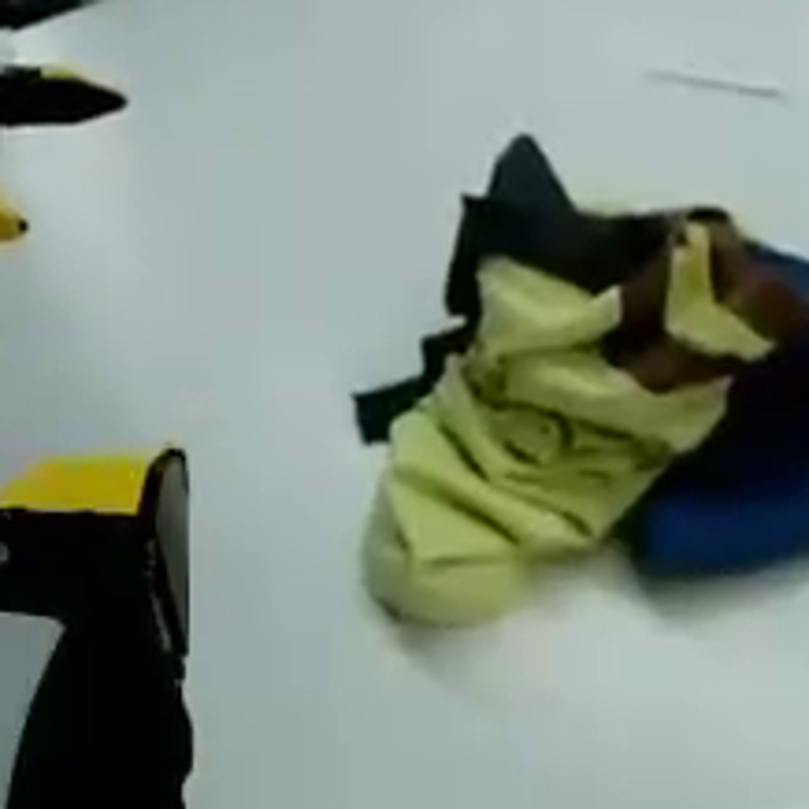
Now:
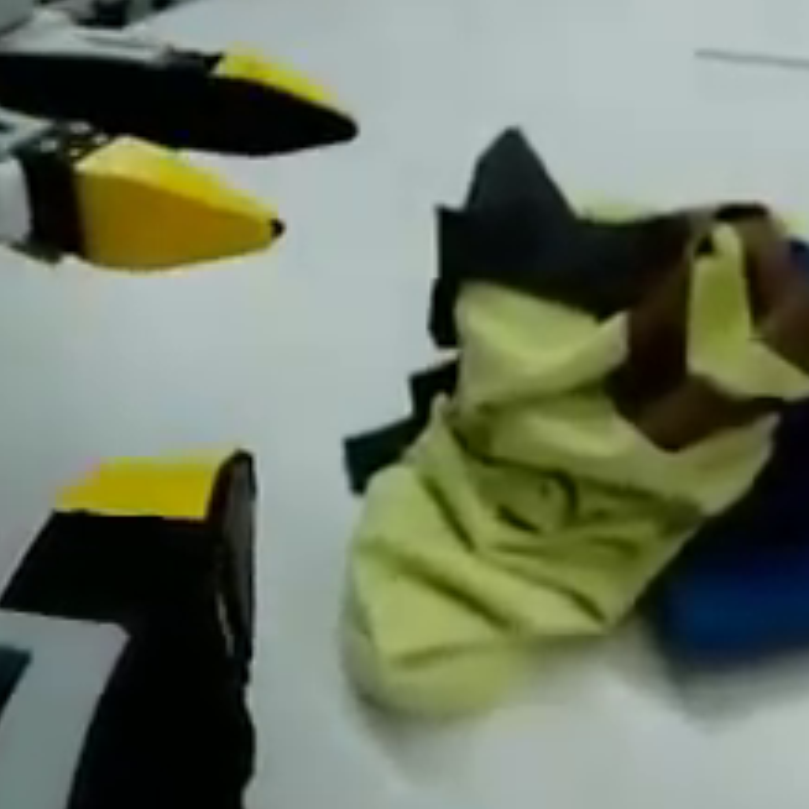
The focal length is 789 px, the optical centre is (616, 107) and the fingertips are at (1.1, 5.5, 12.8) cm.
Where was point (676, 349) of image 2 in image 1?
[657, 316]
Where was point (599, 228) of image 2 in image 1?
[593, 220]
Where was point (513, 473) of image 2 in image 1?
[520, 414]
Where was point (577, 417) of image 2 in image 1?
[578, 366]
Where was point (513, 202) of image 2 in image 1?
[526, 195]
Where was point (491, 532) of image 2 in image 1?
[500, 464]
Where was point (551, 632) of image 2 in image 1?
[549, 546]
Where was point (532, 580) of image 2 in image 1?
[534, 503]
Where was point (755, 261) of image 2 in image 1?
[718, 254]
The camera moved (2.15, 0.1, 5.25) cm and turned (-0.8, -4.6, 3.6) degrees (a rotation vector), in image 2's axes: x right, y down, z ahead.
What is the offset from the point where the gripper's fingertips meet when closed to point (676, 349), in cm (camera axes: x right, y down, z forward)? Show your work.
Same point in image 1: (657, 316)
Lens distortion: small
Corrected for the turn = (657, 316) rotated by (0.8, 4.6, -3.6) degrees = (733, 301)
Disparity in x = 733 − 676 = 57 px
Pixels from centre = 733 − 616 = 117 px
Depth = (focal length × move right − pixels from centre × move ahead) / disparity = (789 × 2.15 − 117 × 5.25) / 57 = (1696.35 − 614.25) / 57 = 1082.1 / 57 = 19.0 cm
Right of the camera ≈ 1.5 cm
Down from the camera ≈ 6.1 cm
From the fingertips = (right, down, depth) − fingertips = (1.5, 6.1, 19.0) − (1.1, 5.5, 12.8) = (0.4, 0.6, 6.2) cm
Between the fingers? no
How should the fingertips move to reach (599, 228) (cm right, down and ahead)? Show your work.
Same point in image 1: (593, 220)
Lens distortion: small
Corrected for the turn = (593, 220) rotated by (0.8, 4.6, -3.6) degrees = (663, 208)
Disparity in x = 663 − 599 = 64 px
Pixels from centre = 663 − 616 = 47 px
Depth = (focal length × move right − pixels from centre × move ahead) / disparity = (789 × 2.15 − 47 × 5.25) / 64 = (1696.35 − 246.75) / 64 = 1449.6 / 64 = 22.6 cm
Right of the camera = (x − centre x) × depth / focal length = (599 − 616) × 22.6 / 789 = -0.5 cm
Down from the camera = (y − centre y) × depth / focal length = (228 − 107) × 22.6 / 789 = 3.5 cm
From the fingertips = (right, down, depth) − fingertips = (-0.5, 3.5, 22.6) − (1.1, 5.5, 12.8) = (-1.6, -2.0, 9.8) cm
Between the fingers? no
